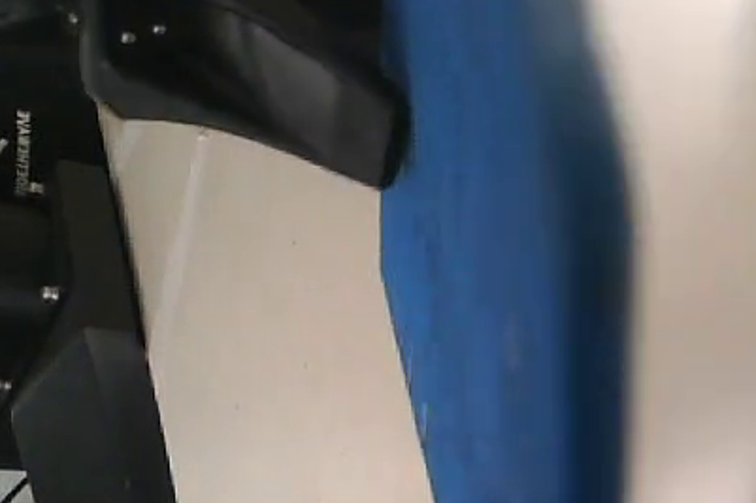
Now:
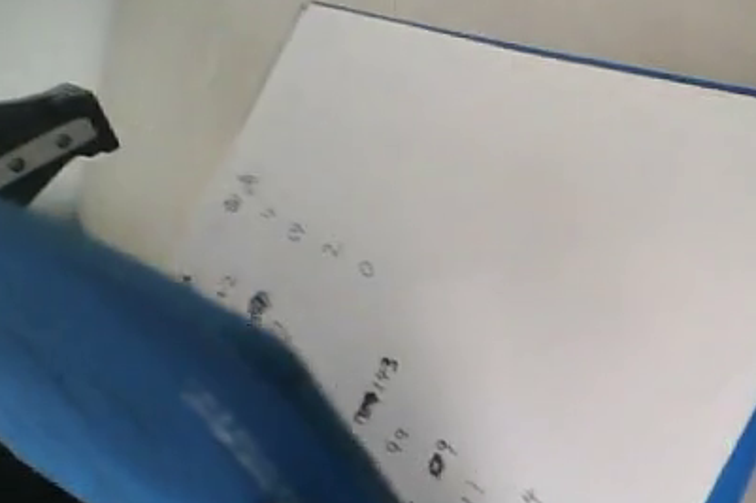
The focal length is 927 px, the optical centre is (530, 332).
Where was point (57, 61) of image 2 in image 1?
out of view
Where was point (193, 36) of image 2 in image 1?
out of view
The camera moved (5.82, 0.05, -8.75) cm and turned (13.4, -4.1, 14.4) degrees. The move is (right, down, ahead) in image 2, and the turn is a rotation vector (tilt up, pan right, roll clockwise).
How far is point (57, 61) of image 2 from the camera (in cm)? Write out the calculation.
Same point in image 1: out of view, so can't triangulate
Estimated depth ≈ 76.1 cm
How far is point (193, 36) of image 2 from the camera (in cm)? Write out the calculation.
Same point in image 1: out of view, so can't triangulate
Estimated depth ≈ 63.4 cm
